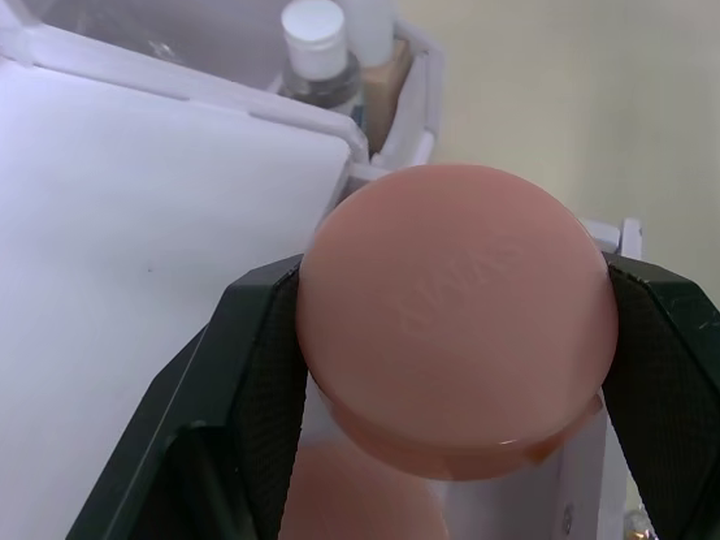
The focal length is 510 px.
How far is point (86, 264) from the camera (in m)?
0.121
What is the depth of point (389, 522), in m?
0.107
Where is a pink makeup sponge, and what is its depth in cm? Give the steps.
Location: (456, 311)
Opposite edges: (298, 322), (616, 322)
Size in pixels = 616 - 298 = 318 px
Physical size: about 5.0 cm
Depth = focal length * physical size / size in pixels = 510 * 5.0 / 318 = 8.0 cm
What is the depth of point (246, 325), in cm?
6.8
